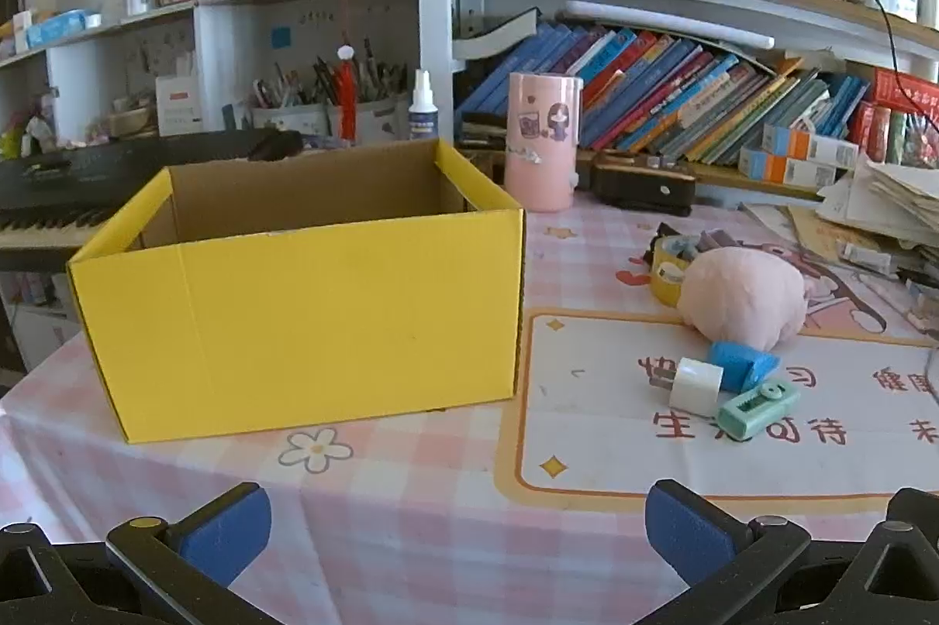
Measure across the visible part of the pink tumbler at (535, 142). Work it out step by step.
Actual size ~ 8.2 cm
Edges: (506, 141), (578, 145)
Size in pixels = sqrt((578 - 506)**2 + (145 - 141)**2) = 72 px
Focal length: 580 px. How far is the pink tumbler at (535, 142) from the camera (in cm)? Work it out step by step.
Distance = focal length * actual size / size in pixels = 580 * 8.2 / 72 = 66.1 cm
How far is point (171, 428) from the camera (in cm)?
29.8
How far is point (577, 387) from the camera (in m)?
0.35
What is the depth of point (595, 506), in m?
0.27
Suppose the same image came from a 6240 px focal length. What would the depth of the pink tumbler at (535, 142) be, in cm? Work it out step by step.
Distance = focal length * actual size / size in pixels = 6240 * 8.2 / 72 = 710.7 cm
